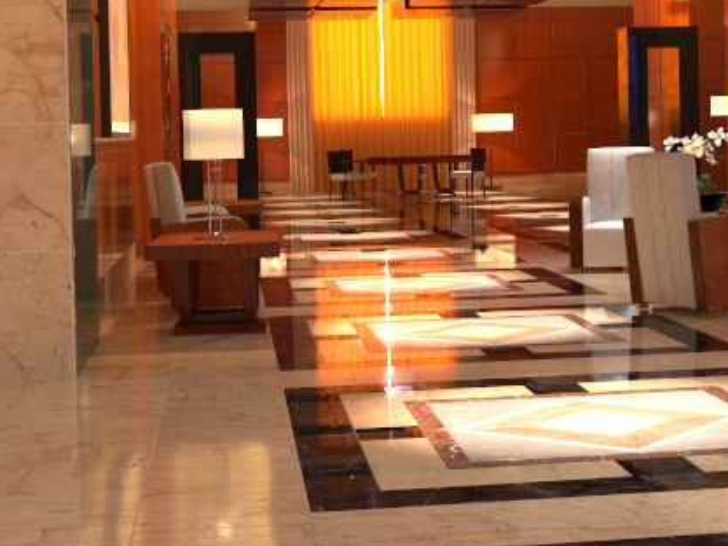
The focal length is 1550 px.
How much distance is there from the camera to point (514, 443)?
549cm

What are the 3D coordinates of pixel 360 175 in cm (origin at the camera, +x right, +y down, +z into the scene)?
(-6, -171, 2691)

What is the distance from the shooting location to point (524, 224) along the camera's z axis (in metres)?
18.7

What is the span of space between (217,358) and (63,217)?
3.65 feet

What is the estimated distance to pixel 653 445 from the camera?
17.6 ft

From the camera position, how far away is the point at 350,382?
6.97m

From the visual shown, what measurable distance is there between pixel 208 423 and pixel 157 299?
16.1 feet

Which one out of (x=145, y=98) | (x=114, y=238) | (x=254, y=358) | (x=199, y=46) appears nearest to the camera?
(x=254, y=358)

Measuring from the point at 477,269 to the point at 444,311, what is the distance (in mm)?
2961

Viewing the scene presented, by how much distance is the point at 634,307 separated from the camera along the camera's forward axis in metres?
9.53

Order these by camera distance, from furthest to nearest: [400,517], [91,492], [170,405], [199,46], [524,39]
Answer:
[524,39], [199,46], [170,405], [91,492], [400,517]

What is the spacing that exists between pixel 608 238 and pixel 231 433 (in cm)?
653

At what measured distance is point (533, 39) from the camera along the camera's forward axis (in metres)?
31.8

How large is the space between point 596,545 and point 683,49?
17.1m

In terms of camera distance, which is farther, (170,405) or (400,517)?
(170,405)

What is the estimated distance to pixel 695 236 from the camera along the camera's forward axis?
8763mm

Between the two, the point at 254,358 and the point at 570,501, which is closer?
the point at 570,501

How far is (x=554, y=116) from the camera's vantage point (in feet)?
105

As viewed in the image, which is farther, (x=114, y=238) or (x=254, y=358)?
(x=114, y=238)

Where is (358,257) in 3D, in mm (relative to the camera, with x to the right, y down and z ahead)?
(-43, -149, 14202)

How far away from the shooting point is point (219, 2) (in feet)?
103

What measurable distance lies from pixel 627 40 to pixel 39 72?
14168 millimetres

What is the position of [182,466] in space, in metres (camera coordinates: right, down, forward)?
(-0.61, 0.65, 5.31)
